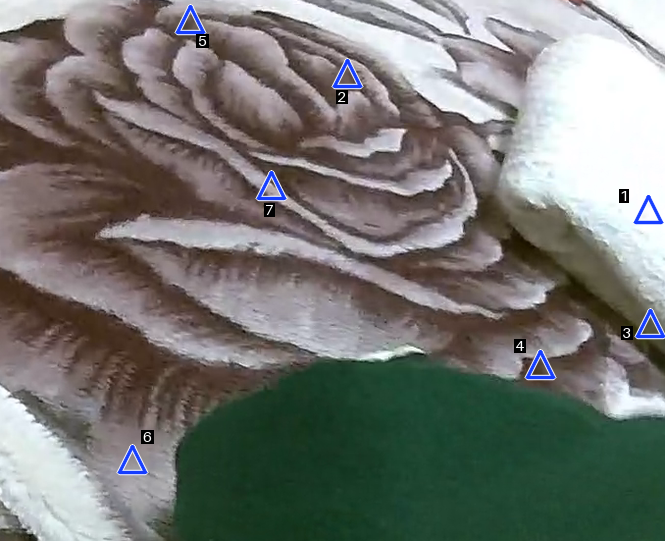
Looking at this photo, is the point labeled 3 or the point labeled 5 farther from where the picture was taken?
the point labeled 5
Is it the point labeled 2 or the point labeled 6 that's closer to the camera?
the point labeled 6
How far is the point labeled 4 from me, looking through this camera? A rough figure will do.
324 millimeters
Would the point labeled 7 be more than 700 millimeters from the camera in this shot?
nope
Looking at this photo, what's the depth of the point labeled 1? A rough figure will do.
350 millimeters
